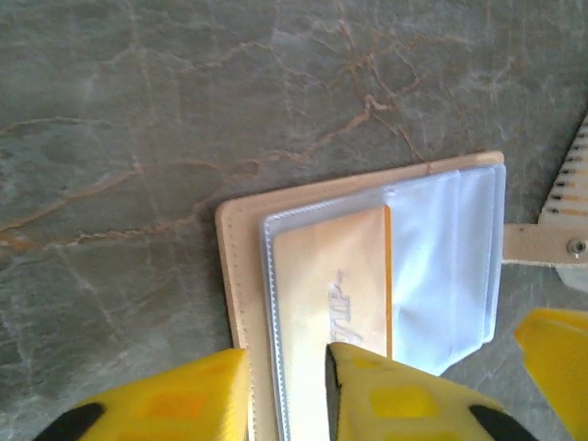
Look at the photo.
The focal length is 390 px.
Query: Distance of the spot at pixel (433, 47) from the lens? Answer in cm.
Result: The depth is 16.5 centimeters.
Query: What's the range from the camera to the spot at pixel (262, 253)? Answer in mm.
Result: I'd say 119 millimeters.
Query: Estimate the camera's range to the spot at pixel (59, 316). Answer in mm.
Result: It's roughly 95 millimeters from the lens.
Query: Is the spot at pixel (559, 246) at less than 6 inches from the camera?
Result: No.
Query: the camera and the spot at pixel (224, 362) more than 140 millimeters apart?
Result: No.
